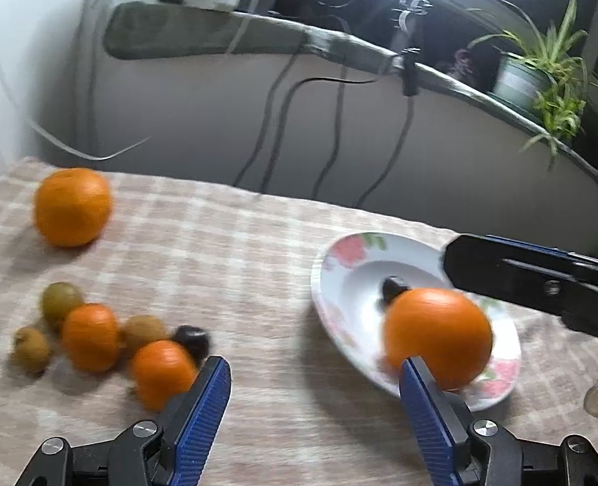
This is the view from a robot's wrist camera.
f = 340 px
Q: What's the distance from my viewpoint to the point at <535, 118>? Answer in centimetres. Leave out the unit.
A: 48.6
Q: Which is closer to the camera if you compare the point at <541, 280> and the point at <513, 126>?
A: point at <541, 280>
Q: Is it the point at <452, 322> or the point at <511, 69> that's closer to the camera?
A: point at <452, 322>
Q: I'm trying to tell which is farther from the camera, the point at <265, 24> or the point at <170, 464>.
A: point at <265, 24>
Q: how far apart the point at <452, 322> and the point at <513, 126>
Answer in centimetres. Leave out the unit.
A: 47.7
